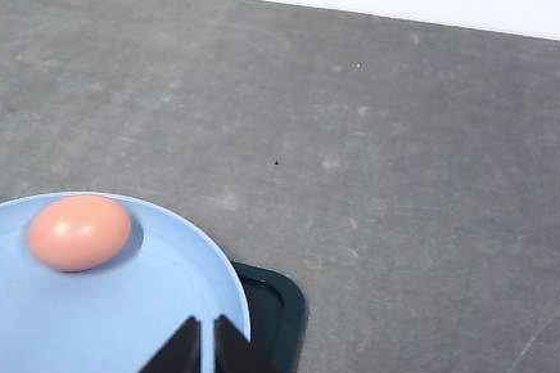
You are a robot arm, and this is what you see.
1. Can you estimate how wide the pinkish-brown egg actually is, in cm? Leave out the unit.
5.7
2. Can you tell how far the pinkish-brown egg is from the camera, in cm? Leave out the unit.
32.0
